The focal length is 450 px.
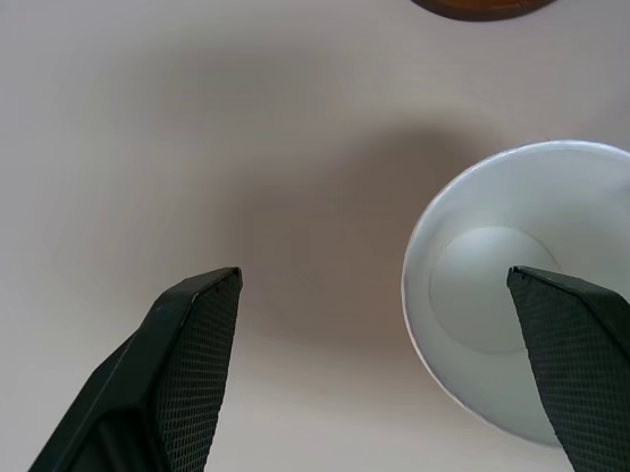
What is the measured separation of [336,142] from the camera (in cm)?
19.7

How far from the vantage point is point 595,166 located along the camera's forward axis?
109mm

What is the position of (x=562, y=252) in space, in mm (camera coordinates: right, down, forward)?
(90, 6, 159)

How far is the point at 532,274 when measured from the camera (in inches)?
3.65

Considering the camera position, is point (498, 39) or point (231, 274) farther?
point (498, 39)

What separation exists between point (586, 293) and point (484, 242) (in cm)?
10.3

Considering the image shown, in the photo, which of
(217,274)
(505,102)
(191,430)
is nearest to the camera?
(191,430)

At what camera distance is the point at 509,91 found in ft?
0.61

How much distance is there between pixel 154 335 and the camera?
68mm

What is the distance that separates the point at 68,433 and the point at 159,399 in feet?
0.04

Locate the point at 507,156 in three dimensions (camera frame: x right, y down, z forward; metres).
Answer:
(0.048, -0.020, 0.109)

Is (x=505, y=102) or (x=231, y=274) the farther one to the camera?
(x=505, y=102)

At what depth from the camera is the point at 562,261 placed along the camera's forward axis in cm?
16.1

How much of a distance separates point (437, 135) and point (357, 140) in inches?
1.35

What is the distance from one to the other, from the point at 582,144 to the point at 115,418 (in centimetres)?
10.9

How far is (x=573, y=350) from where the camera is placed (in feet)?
0.25

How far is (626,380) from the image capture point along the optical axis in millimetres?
63

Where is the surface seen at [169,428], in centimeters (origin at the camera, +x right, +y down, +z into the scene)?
(-2.1, 2.8, 6.4)

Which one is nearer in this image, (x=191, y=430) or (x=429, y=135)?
(x=191, y=430)

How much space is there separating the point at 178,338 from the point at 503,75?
0.18 m

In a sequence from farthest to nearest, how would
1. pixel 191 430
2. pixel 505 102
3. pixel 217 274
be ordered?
pixel 505 102 > pixel 217 274 > pixel 191 430

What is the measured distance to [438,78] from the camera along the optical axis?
19.3 centimetres

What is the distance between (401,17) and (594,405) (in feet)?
0.59
